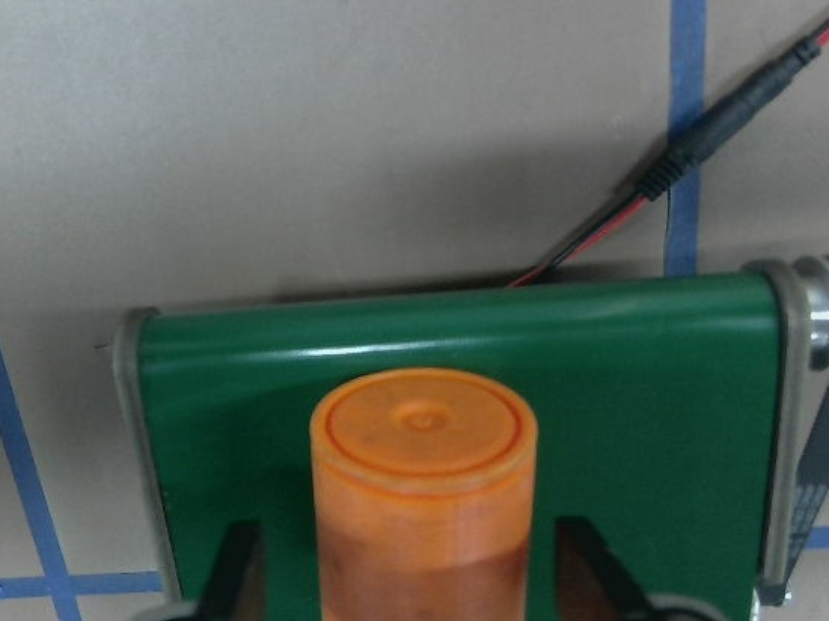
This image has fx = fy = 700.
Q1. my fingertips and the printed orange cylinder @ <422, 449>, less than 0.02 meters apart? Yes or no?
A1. no

